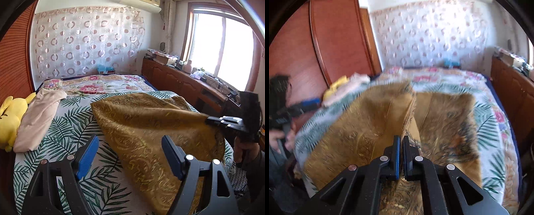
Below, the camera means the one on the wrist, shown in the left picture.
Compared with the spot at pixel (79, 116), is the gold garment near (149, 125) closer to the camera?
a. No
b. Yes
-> b. Yes
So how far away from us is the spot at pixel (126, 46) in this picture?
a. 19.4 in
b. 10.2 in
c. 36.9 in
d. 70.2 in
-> d. 70.2 in
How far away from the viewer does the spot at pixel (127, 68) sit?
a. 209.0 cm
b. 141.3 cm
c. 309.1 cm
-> a. 209.0 cm
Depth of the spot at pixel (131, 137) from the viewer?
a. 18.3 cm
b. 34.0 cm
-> a. 18.3 cm
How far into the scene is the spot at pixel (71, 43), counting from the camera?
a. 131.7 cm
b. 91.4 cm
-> a. 131.7 cm
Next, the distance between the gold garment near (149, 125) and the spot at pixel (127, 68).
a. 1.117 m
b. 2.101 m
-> b. 2.101 m
